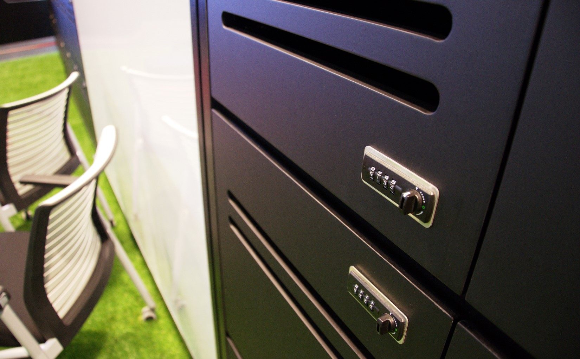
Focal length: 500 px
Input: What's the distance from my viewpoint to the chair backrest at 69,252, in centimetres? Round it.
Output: Around 108 centimetres.
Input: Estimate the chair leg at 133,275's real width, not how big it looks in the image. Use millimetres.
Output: Approximately 26 millimetres.
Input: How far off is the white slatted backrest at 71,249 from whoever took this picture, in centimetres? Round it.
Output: 108 centimetres.
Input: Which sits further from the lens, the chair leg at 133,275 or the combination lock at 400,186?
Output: I think the chair leg.
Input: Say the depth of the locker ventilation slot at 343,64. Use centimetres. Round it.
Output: The locker ventilation slot at 343,64 sits about 54 centimetres away.
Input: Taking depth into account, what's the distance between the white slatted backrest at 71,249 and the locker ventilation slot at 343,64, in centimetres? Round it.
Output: The distance is about 81 centimetres.
